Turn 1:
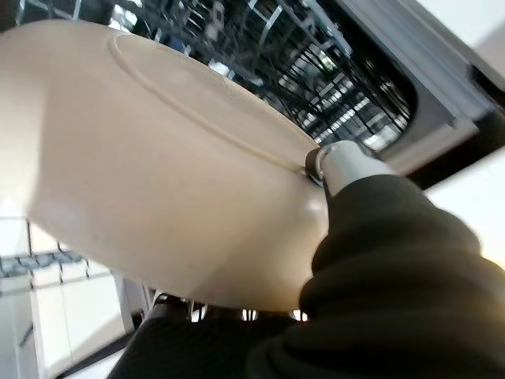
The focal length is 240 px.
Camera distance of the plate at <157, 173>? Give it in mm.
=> 79 mm
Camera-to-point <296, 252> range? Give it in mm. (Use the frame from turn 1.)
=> 94 mm
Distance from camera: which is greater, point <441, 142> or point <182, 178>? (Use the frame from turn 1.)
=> point <441, 142>
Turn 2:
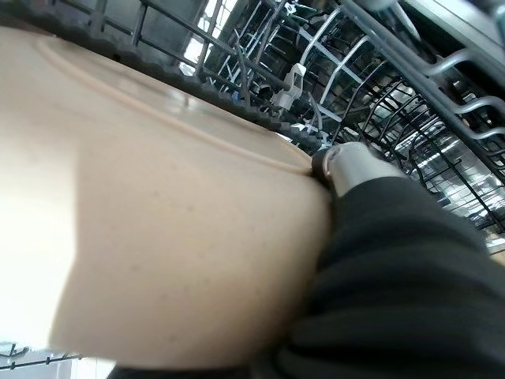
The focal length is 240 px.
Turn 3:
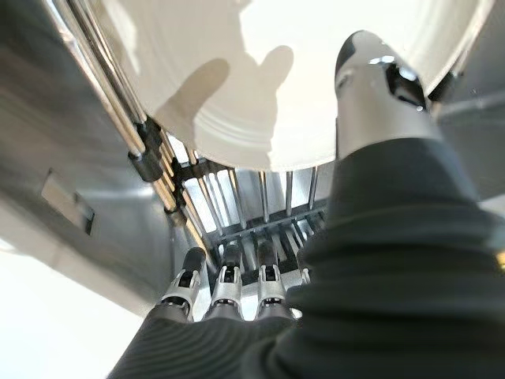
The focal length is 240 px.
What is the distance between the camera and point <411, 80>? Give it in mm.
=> 64 mm
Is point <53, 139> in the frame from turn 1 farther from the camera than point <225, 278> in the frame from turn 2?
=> yes
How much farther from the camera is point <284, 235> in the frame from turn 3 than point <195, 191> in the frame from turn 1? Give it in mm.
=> 218 mm
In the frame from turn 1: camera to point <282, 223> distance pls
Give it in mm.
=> 92 mm
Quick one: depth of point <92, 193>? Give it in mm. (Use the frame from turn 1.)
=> 80 mm
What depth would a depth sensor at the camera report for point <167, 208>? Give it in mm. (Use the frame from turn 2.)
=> 57 mm
